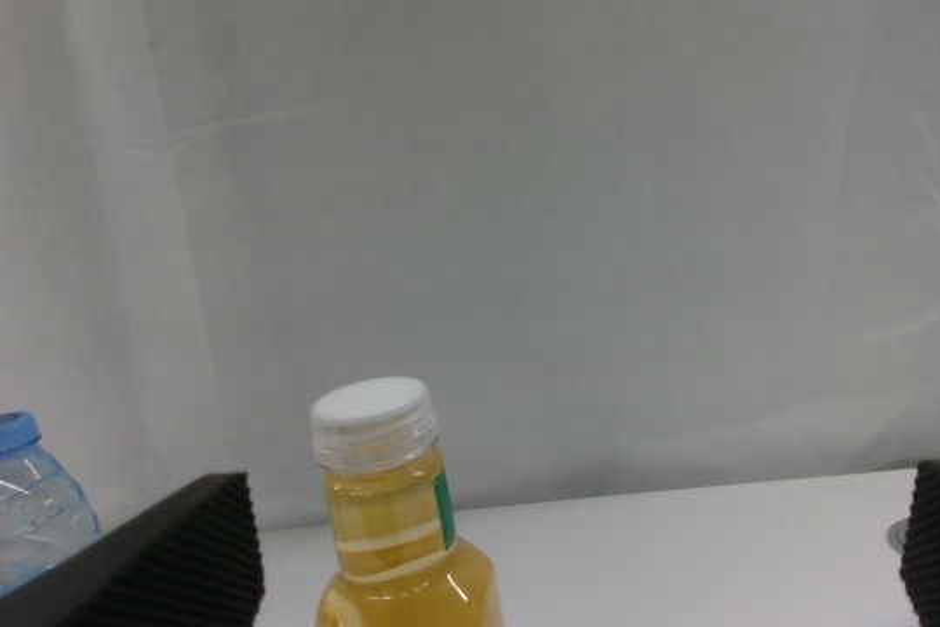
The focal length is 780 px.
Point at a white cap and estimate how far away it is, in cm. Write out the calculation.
Location: (373, 418)
Edges: (314, 437), (433, 413)
Span in the image = √((433 − 314)² + (437 − 413)²) = 121 px
Real span ≈ 3.7 cm
Distance = focal length × real span / span in the image = 780 × 3.7 / 121 = 23.9 cm
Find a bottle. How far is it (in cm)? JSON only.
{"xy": [415, 575], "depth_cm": 24.9}
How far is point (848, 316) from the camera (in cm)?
58.1
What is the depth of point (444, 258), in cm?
55.8
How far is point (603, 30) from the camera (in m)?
0.511
